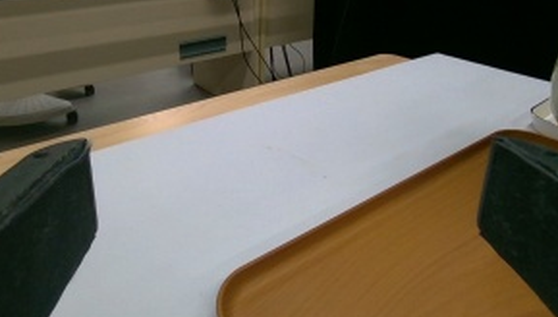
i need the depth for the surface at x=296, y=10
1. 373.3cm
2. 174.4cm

2.

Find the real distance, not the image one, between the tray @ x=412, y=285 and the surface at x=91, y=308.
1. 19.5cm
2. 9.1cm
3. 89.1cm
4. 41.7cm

1.

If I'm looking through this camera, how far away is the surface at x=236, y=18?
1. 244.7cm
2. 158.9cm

2.

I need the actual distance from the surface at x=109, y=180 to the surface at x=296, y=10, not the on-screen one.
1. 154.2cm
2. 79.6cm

1.

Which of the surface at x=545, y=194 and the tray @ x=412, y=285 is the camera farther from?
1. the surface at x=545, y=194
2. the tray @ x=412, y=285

2.

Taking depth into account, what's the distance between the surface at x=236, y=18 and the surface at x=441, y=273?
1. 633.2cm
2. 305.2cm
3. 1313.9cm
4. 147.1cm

4.

